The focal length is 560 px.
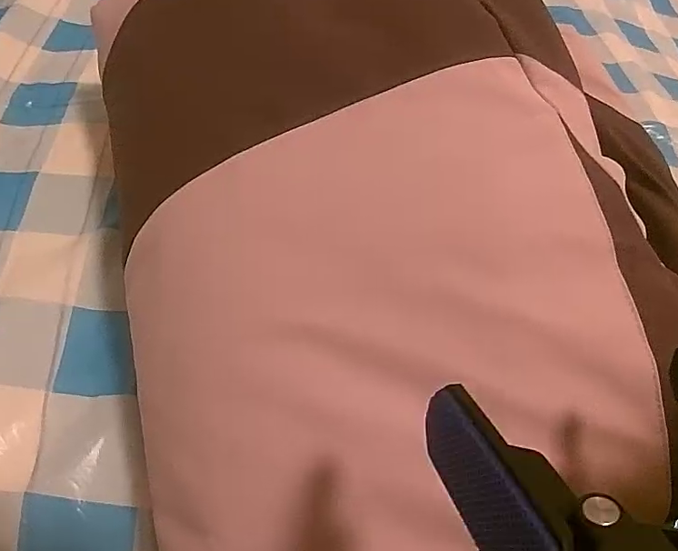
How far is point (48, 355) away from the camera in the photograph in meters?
0.273

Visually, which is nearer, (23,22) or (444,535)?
(444,535)

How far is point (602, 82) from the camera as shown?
13.13 inches

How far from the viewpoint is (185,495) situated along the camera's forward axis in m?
0.178

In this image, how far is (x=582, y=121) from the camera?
0.750 feet

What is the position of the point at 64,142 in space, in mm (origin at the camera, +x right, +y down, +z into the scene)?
(-203, -100, 376)

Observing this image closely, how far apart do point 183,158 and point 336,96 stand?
0.070m

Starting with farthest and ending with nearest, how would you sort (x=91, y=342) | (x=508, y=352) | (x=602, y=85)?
(x=602, y=85) → (x=91, y=342) → (x=508, y=352)

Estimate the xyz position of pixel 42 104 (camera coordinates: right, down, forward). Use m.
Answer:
(-0.239, -0.142, 0.398)

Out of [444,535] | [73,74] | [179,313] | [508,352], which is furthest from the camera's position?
[73,74]

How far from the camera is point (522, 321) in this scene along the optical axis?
0.181 metres

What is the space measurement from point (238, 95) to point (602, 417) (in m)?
0.191

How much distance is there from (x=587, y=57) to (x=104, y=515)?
1.326 ft

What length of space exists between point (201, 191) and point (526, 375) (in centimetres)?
14.0

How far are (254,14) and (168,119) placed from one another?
0.219ft

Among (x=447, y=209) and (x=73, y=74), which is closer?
(x=447, y=209)

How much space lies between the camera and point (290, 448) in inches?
6.73

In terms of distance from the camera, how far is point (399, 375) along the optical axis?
6.91 inches

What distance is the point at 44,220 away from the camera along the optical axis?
33.0 centimetres

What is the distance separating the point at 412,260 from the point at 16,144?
33.3 centimetres

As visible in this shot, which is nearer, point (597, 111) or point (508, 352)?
point (508, 352)

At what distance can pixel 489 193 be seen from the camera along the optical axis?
0.198 metres

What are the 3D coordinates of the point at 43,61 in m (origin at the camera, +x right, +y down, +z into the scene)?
(-0.262, -0.196, 0.430)
